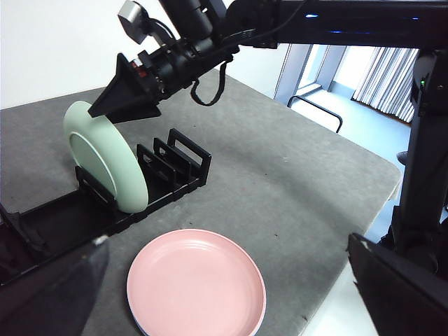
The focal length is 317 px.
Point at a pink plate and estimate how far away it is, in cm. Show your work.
Position in the image: (196, 283)
Opposite edges: (127, 282), (263, 282)
Size in pixels = 263 - 127 = 136 px
Physical size ~ 20.4 cm
Depth = focal length * physical size / size in pixels = 317 * 20.4 / 136 = 47.5 cm
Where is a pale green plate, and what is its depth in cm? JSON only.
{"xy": [106, 157], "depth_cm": 43.8}
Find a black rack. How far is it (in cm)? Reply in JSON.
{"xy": [176, 157], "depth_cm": 64.7}
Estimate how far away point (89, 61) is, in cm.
85.4
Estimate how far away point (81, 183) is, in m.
0.563
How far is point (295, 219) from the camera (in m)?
0.668
